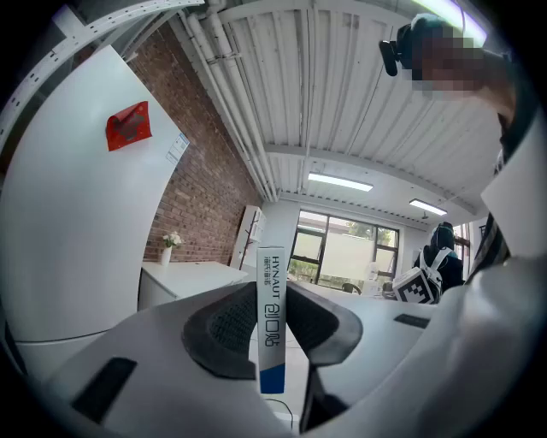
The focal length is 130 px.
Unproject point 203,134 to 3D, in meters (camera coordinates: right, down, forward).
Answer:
(-0.752, -0.941, 1.193)

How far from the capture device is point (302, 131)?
1.721 meters

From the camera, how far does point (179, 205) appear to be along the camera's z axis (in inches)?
44.88

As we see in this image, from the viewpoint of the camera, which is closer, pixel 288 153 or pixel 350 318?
pixel 350 318

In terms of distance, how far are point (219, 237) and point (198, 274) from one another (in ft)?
2.937

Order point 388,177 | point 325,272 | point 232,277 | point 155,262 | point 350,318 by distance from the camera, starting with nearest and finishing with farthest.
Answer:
point 350,318 → point 155,262 → point 232,277 → point 388,177 → point 325,272

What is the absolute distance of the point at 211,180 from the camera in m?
1.531

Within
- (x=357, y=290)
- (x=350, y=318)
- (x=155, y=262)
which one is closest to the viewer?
(x=350, y=318)

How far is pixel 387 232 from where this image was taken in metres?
3.378

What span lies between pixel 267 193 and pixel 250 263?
1.767 m

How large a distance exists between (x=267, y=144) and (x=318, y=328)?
98.54 inches

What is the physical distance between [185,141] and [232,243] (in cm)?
220.2

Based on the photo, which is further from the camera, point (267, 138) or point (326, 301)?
point (267, 138)

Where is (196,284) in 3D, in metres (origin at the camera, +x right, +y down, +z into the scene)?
(-0.586, 0.513, 0.860)

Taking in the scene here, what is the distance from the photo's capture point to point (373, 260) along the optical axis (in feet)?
10.717

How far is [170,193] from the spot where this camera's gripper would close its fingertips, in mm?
1328

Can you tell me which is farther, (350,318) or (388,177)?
(388,177)

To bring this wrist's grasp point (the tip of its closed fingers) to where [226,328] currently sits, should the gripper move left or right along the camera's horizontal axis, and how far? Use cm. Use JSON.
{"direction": "left", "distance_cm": 3.4}

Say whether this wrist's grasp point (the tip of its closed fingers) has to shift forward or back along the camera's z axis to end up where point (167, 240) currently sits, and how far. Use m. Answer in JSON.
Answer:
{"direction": "forward", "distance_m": 0.824}

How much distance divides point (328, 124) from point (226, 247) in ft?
8.456

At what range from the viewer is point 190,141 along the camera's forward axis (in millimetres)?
1054

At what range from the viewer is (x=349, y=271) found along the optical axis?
3.324 meters

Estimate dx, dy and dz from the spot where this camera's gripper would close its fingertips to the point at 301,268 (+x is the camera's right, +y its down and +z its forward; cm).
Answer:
(86.2, 138.2, 344.3)

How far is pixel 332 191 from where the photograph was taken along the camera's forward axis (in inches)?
122.60

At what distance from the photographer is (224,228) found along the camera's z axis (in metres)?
2.070

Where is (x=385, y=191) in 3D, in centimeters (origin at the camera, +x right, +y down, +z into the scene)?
(265.7, -64.2, 237.6)

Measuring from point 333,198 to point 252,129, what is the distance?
2.896m
